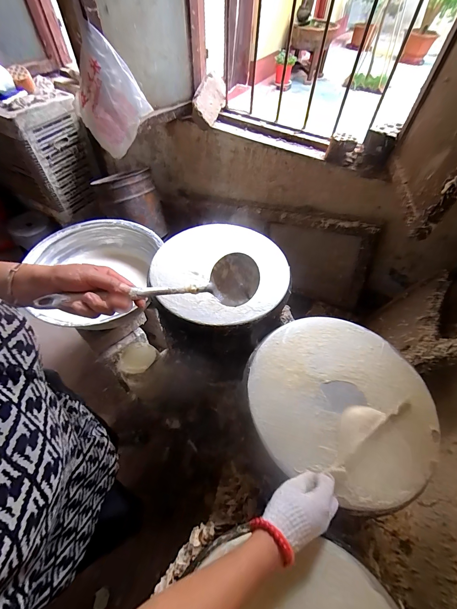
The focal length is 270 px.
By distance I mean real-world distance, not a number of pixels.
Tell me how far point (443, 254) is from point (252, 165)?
0.94 m

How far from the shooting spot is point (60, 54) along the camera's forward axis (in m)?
1.97

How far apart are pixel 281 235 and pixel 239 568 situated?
1295mm

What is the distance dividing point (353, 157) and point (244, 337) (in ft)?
3.14

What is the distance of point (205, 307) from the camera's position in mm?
658

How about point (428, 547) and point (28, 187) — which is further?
point (28, 187)

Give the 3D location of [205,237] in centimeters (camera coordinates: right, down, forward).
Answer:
(-6.9, -20.1, 81.5)

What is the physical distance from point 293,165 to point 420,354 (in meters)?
0.94

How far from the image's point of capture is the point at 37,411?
0.886ft

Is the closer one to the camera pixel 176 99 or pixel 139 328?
pixel 139 328

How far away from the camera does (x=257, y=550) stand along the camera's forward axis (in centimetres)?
32.9

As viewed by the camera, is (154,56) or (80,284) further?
(154,56)

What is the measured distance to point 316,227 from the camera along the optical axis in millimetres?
1283

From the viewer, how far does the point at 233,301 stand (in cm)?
47.3

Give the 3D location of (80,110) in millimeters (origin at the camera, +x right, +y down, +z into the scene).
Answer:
(-632, -830, 1159)

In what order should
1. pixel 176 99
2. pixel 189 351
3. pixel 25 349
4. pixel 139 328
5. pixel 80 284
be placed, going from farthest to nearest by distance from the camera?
1. pixel 176 99
2. pixel 139 328
3. pixel 189 351
4. pixel 80 284
5. pixel 25 349

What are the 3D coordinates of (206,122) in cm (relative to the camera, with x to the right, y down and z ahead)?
(-10.8, -90.7, 134.9)

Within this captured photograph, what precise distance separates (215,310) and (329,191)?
861 mm

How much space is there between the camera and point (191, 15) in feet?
4.17

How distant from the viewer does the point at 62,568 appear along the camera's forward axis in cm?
39.0

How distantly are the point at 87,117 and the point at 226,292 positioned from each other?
1.18 metres

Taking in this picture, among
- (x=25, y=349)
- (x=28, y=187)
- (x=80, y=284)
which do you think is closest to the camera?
(x=25, y=349)

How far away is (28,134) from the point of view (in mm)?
1601
